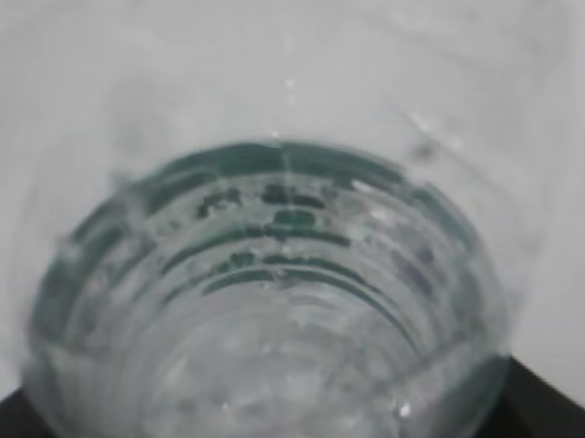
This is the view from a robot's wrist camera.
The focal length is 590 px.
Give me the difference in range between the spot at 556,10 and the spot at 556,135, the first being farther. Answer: 6.7 cm
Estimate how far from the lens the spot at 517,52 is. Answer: 26.9 cm
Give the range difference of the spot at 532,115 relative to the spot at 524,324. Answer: 7.1 cm
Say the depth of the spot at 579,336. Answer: 16.2 cm
